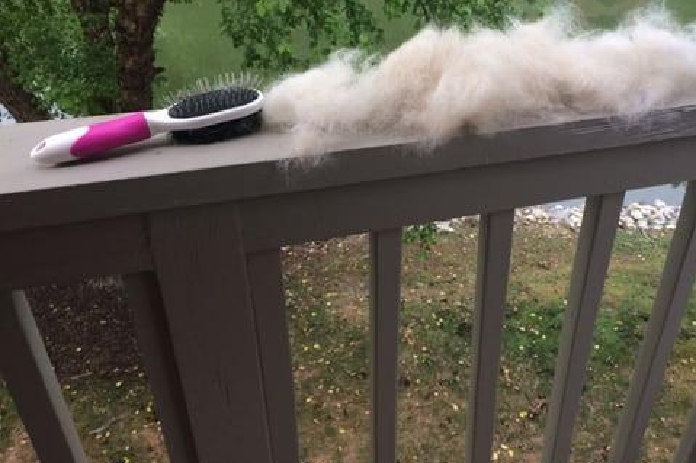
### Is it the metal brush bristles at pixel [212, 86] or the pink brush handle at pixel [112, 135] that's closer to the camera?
The pink brush handle

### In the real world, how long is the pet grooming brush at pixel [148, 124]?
0.205 m

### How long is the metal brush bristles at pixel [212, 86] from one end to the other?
0.096 m

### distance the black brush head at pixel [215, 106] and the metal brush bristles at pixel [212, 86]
0.108 m

